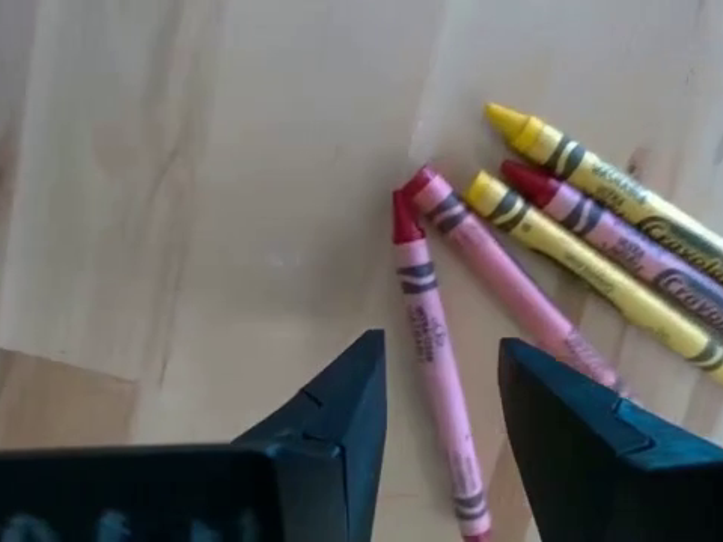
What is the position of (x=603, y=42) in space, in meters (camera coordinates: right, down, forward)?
(0.056, -0.053, 0.107)

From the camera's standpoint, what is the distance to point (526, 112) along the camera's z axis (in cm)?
11.1

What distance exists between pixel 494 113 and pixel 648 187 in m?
0.04

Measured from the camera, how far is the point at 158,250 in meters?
0.13

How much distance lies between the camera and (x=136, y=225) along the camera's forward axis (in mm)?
126

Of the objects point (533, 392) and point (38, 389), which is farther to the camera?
point (38, 389)

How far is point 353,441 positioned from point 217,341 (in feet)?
0.24

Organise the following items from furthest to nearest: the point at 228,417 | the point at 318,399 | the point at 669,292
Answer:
the point at 228,417 > the point at 669,292 > the point at 318,399

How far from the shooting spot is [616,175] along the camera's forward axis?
0.345ft

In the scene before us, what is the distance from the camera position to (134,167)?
0.404 feet

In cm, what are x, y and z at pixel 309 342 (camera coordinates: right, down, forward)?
(-1.3, 1.8, 12.6)

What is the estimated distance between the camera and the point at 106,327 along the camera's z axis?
13.1cm

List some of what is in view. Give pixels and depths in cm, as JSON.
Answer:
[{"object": "red crayon", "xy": [431, 362], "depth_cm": 11.8}]

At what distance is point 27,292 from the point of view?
0.13m

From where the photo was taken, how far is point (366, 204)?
0.390 feet

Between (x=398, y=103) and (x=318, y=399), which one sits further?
(x=398, y=103)

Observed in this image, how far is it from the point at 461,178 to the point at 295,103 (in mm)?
43

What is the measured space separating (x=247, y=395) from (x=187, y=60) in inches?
3.27
